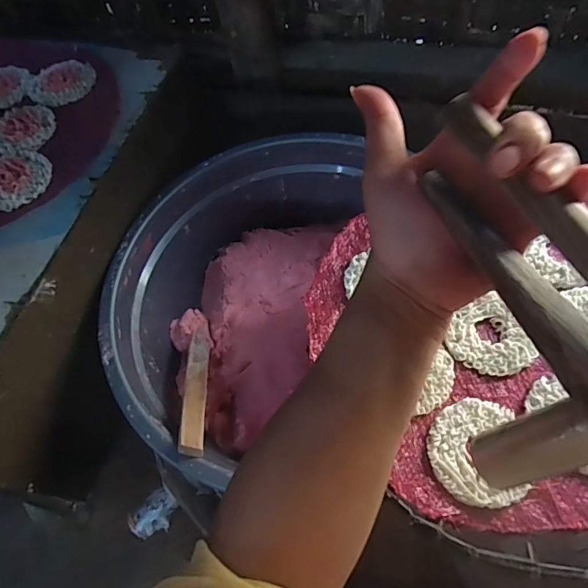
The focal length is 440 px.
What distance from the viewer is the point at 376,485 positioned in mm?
242

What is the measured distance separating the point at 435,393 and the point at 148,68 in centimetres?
49.0

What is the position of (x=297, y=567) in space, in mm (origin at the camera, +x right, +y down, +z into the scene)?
(2, 135, 219)

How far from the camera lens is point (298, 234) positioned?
0.617m

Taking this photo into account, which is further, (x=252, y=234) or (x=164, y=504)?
(x=252, y=234)

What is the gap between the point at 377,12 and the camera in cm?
65.5

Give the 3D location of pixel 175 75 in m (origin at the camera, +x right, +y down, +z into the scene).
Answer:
(-0.149, -0.274, 0.557)

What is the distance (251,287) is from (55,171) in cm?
25.9

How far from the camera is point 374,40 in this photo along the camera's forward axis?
673 millimetres

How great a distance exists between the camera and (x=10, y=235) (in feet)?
1.438

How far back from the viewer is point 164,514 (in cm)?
48.8

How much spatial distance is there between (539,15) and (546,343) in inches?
23.27

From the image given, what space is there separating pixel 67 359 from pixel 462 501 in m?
0.393

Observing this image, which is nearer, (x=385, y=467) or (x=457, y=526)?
(x=385, y=467)

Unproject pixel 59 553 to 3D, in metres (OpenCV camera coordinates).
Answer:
(-0.627, 0.694, 1.185)

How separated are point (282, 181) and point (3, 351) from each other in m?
0.379

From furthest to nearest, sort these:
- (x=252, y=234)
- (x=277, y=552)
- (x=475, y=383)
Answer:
(x=252, y=234) → (x=475, y=383) → (x=277, y=552)

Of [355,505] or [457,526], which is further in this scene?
[457,526]

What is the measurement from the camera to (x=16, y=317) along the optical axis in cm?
38.3

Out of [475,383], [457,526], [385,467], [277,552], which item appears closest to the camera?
[277,552]

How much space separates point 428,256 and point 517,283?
0.044m

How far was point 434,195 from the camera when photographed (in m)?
0.220

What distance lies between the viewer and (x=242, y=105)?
65.2cm
